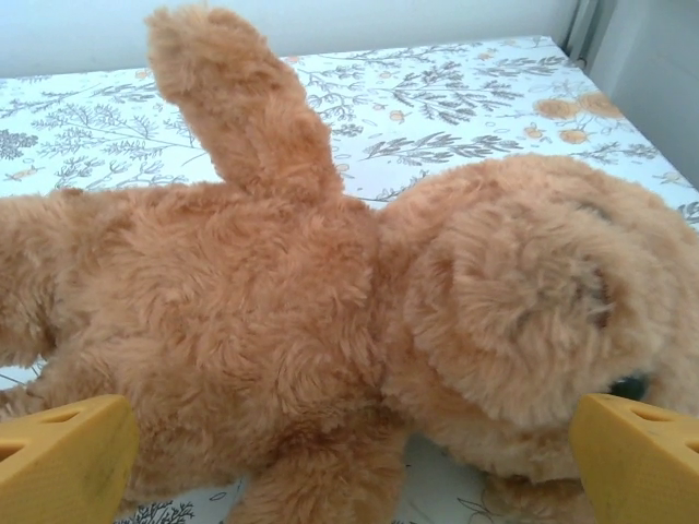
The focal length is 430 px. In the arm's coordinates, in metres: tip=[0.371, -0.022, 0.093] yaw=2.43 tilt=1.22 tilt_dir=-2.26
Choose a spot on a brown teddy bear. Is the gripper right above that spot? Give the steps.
Brown teddy bear: pixel (329, 317)
Where the gripper would land: (359, 472)
Gap right in the picture ≈ -0.006 m
Gap up in the picture ≈ 0.030 m
Picture right, in the arm's axes = (cos(yaw), sin(yaw)) = (cos(2.43), sin(2.43)) = (-0.757, 0.653)
Picture up, in the arm's axes = (-sin(yaw), cos(yaw)) = (-0.653, -0.757)
Move = gap right · picture right + gap up · picture up = -0.006 · (-0.757, 0.653) + 0.030 · (-0.653, -0.757) = (-0.015, -0.027) m
Target = tip + move = (0.371, -0.022) + (-0.015, -0.027) = (0.356, -0.049) m
Length of the move = √((-0.015)² + (-0.027)²) = 0.031 m
Lined up (within 0.02 m)? 0.031 ≥ 0.02, so no
